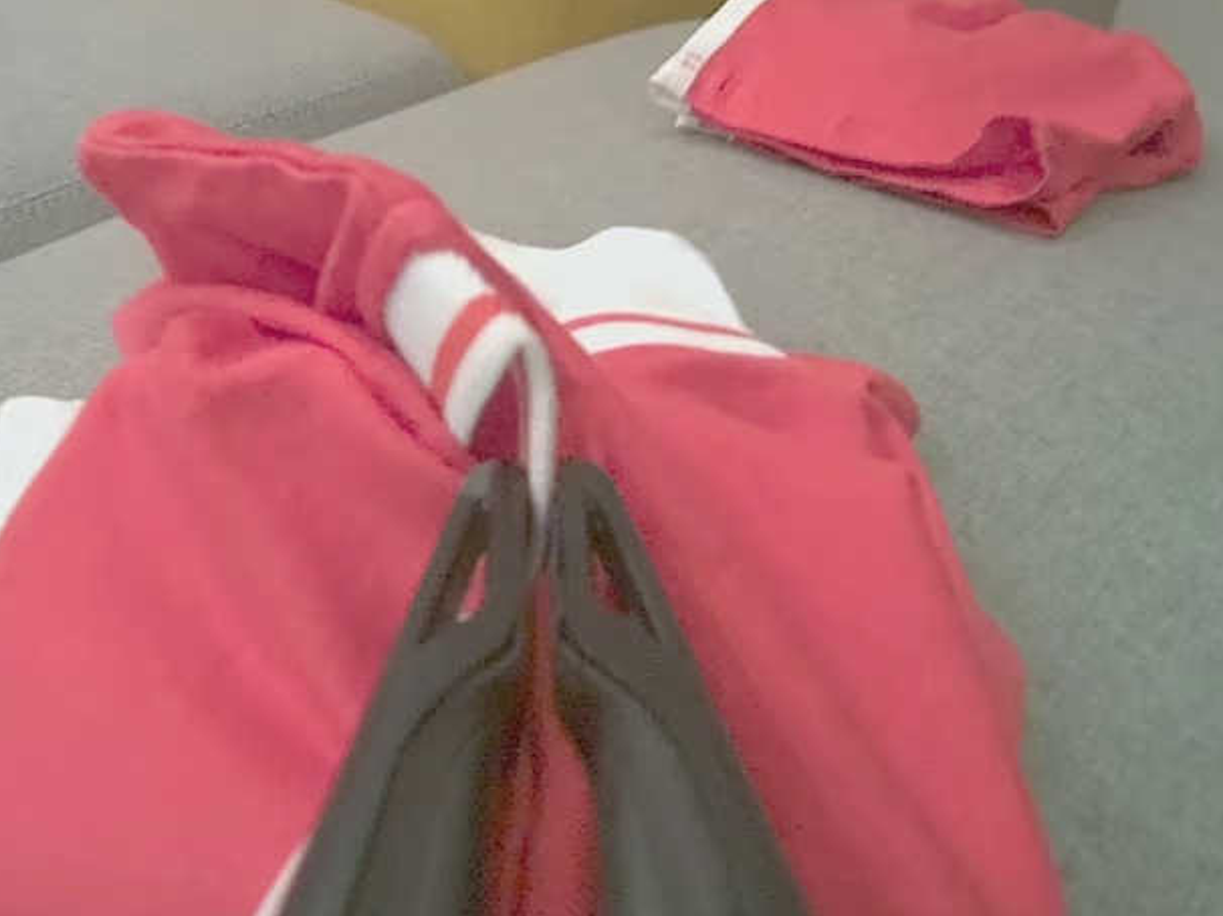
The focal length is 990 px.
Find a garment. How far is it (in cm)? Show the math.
Pixel: (959, 99)
Endpoints: (706, 20), (1199, 161)
Size in the image = √((1199 − 706)² + (161 − 20)²) = 513 px
Physical size ≈ 18.6 cm
Distance from the camera = focal length × physical size ÷ size in the image = 990 × 18.6 ÷ 513 = 35.9 cm
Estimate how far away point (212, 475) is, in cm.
10.9
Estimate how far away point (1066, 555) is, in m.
0.203
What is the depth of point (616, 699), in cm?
7.5
